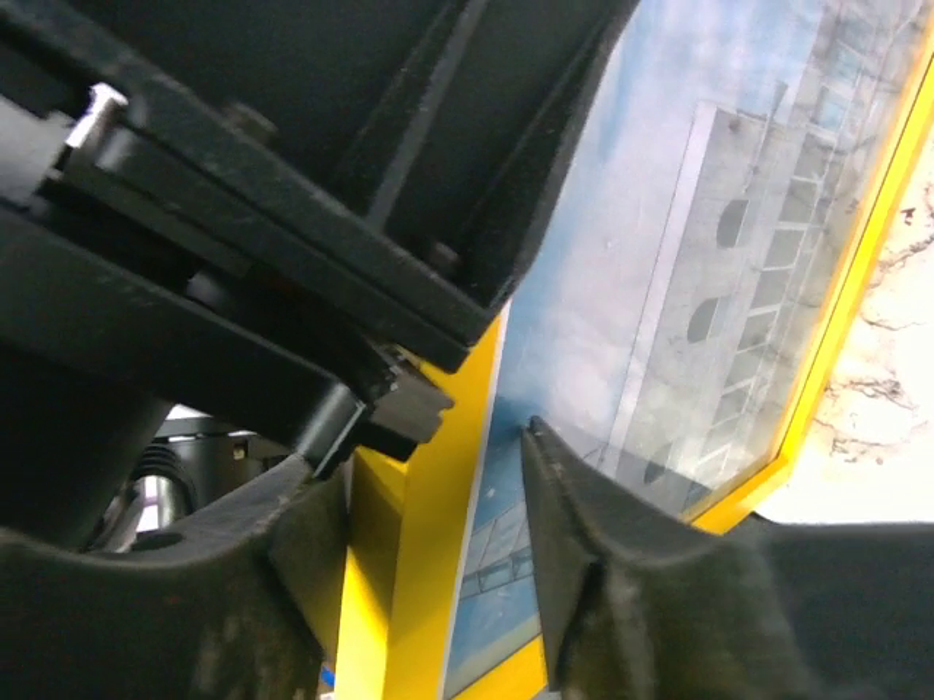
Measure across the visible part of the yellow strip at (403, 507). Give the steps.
Real size ≈ 2.6 cm
Edge pixels: (351, 498), (465, 518)
Size in the image = √((465 - 351)² + (518 - 498)²) = 116 px
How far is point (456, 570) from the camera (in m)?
0.132
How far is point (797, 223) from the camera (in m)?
0.234
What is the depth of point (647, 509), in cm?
8.6
